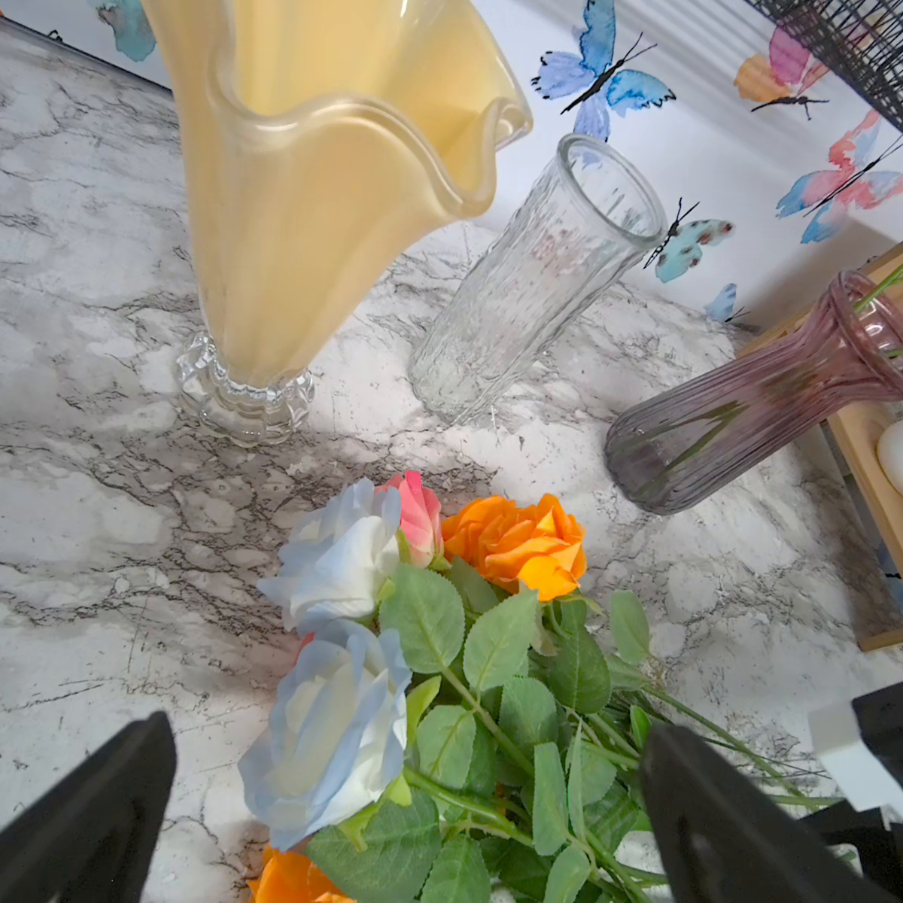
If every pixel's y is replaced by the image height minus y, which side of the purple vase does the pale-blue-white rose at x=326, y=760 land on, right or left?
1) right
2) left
2) left
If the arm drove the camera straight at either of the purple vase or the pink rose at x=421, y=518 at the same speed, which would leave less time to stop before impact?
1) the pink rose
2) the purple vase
1) the pink rose
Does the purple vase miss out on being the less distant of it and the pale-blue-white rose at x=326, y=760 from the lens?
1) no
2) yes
2) yes
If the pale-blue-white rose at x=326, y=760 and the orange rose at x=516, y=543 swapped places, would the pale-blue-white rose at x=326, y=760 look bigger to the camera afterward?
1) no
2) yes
1) no
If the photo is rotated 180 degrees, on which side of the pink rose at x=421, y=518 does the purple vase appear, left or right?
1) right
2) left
2) left
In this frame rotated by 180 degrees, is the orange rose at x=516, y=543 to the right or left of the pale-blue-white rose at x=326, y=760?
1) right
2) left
2) left
